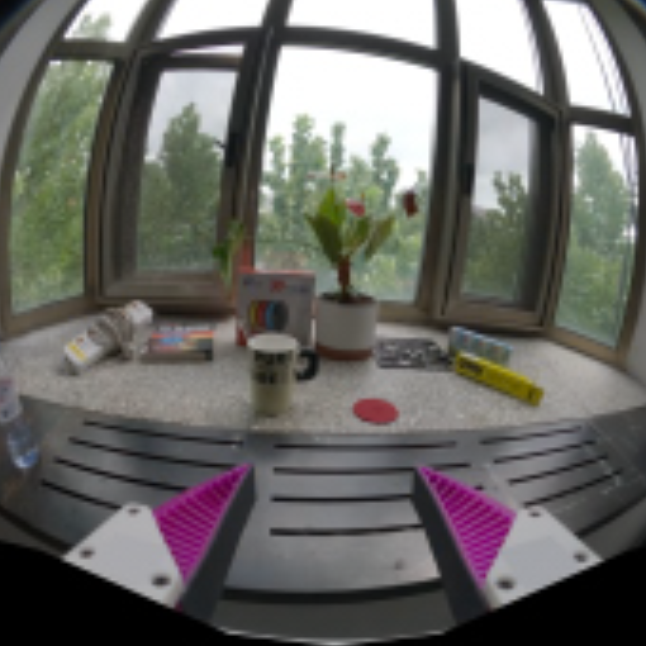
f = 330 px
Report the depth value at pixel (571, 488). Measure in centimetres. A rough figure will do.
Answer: ~39 cm
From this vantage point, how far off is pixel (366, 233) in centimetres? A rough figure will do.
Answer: ~90 cm
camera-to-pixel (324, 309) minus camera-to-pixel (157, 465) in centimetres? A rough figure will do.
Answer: ~43 cm
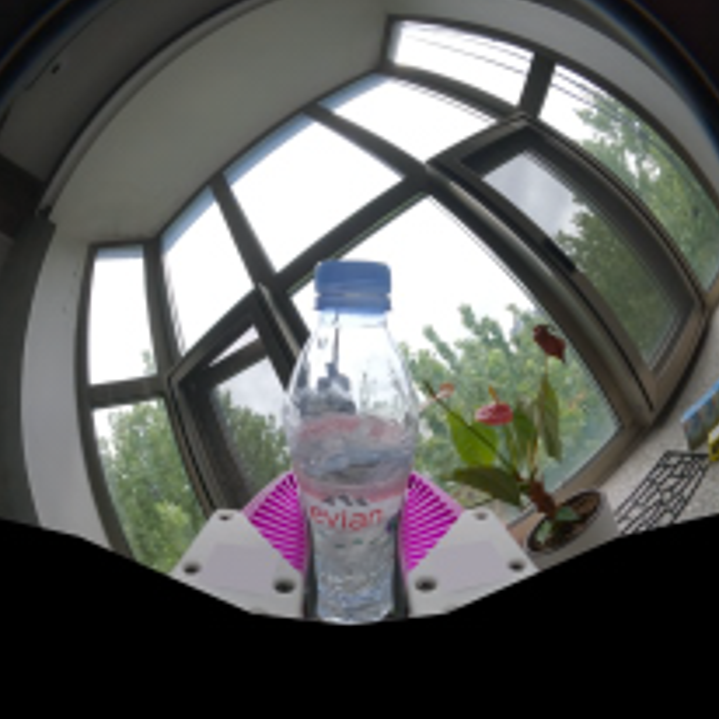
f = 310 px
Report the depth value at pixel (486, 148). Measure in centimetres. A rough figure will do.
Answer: ~81 cm
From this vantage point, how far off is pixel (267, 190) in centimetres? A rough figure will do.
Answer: ~129 cm
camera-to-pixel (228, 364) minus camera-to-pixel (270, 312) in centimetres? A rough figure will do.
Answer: ~15 cm
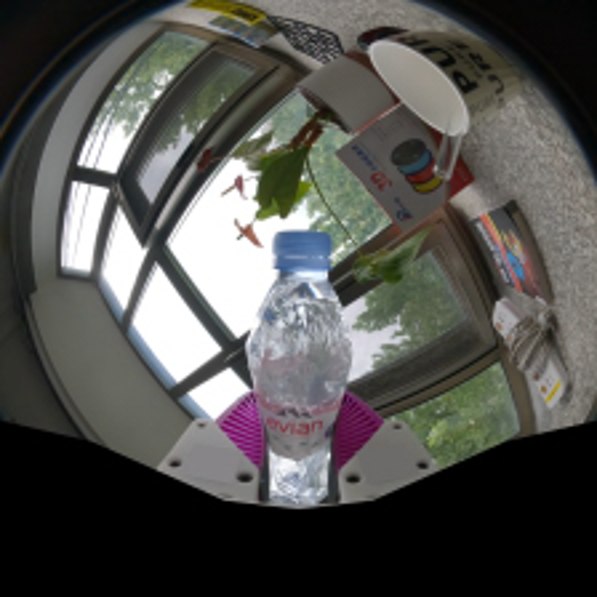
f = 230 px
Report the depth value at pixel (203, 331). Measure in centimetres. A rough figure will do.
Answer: ~122 cm
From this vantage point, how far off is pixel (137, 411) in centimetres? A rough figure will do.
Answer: ~135 cm
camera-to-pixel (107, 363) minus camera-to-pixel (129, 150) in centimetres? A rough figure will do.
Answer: ~52 cm
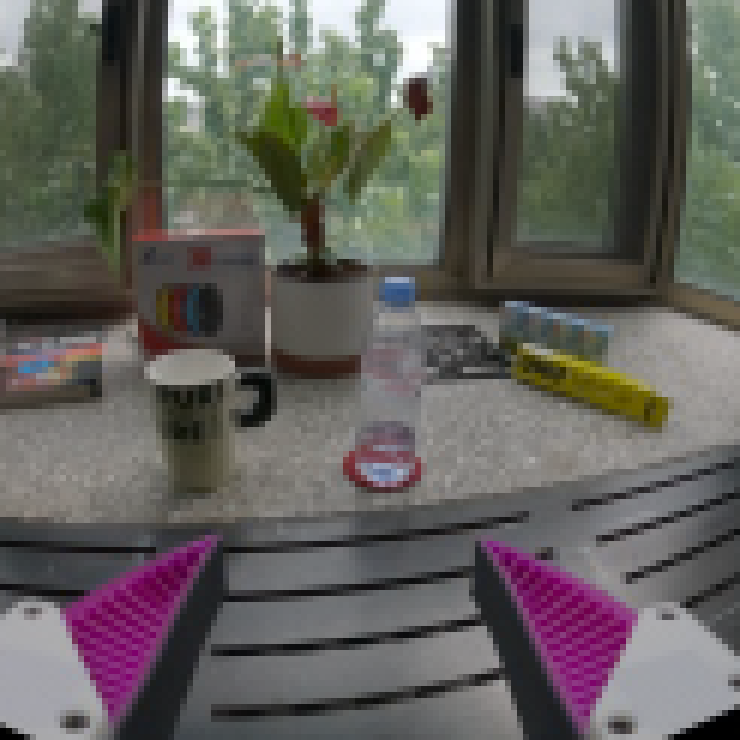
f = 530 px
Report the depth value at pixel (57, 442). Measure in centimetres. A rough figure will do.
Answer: ~58 cm
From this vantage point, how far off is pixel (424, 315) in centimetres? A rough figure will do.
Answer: ~111 cm
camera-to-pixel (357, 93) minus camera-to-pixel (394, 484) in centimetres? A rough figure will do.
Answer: ~46 cm
